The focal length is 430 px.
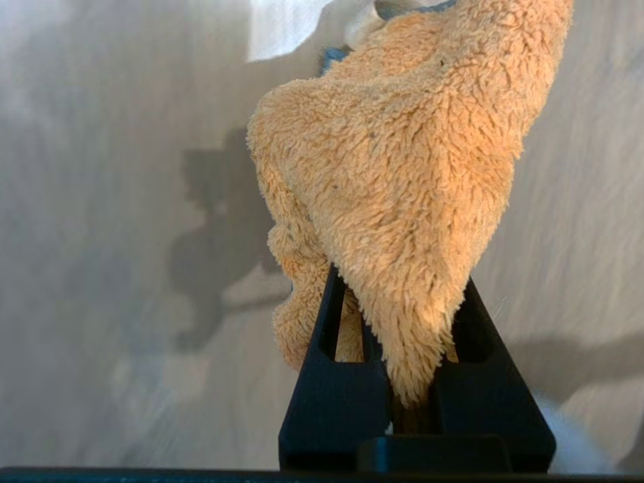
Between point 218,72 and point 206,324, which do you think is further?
point 206,324

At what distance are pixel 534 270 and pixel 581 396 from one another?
130 millimetres

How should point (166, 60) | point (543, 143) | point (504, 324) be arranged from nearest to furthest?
point (166, 60)
point (543, 143)
point (504, 324)

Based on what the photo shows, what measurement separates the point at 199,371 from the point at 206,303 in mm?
47

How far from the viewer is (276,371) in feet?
0.900

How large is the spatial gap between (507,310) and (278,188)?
20.3 centimetres

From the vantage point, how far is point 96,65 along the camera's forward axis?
0.200 m

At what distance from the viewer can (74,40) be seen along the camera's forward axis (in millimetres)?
196

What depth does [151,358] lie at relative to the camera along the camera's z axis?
0.258 meters

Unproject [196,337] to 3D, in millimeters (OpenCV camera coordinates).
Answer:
(-73, 55, 257)

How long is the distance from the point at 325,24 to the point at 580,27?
0.141m

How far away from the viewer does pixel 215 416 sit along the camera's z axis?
0.279m

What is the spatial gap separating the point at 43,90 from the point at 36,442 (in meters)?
0.205

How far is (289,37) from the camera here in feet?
0.676

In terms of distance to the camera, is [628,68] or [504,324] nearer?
[628,68]

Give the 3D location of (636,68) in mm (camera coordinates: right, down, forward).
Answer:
(181, -100, 233)

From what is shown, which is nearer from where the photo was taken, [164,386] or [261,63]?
[261,63]

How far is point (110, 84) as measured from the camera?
20.4 centimetres

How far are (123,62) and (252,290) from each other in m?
0.129

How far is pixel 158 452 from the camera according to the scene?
11.18 inches

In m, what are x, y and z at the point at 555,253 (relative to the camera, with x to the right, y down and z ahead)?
(0.152, 0.008, 0.270)

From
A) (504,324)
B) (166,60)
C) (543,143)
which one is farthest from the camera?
(504,324)

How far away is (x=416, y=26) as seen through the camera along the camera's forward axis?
132 mm
